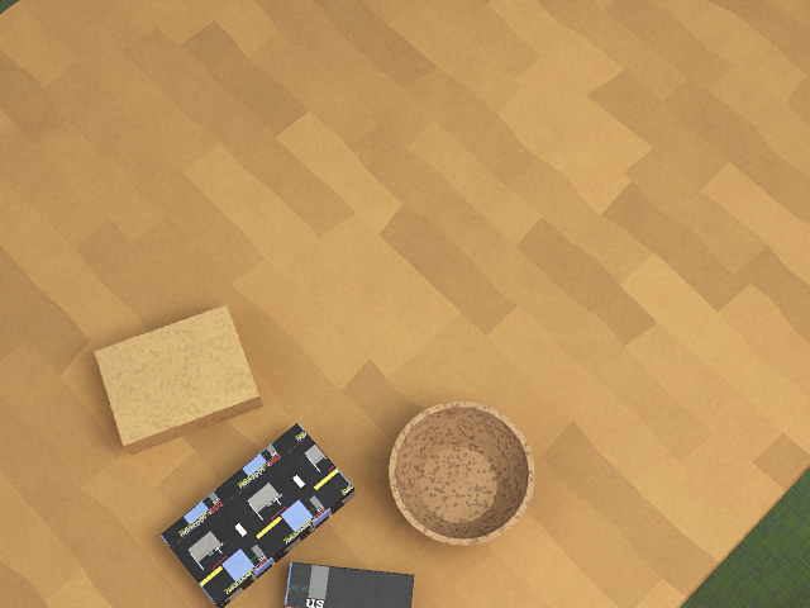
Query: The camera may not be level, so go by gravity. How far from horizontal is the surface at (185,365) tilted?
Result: Roughly 0°
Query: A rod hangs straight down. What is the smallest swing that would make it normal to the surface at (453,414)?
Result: Roughly 72°
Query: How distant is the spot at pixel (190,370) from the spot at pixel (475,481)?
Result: Roughly 23cm
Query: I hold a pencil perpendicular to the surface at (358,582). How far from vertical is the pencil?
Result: Roughly 0°
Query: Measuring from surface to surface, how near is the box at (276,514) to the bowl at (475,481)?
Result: Roughly 3cm
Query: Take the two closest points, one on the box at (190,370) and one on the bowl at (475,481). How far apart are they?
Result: Roughly 11cm
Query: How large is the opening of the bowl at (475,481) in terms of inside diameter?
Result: Roughly 9cm
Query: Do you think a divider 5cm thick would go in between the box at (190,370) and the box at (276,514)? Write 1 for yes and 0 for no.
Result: 0
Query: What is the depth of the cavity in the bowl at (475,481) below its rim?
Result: Roughly 4cm
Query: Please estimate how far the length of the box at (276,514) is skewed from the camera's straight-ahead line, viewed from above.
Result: Roughly 48°
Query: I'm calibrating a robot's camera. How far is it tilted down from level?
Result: Roughly 69°
